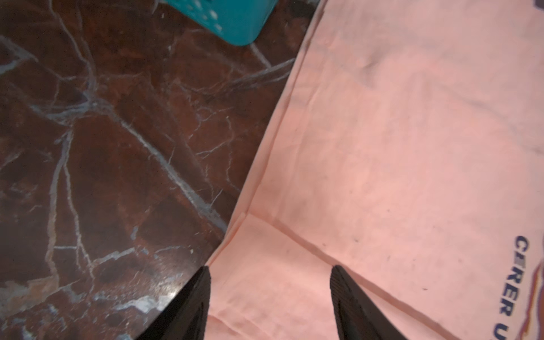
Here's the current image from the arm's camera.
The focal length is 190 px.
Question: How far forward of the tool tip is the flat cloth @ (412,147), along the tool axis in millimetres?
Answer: 86

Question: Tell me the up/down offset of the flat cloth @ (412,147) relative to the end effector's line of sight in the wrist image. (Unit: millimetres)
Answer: 32 up

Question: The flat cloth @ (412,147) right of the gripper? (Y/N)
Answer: Y

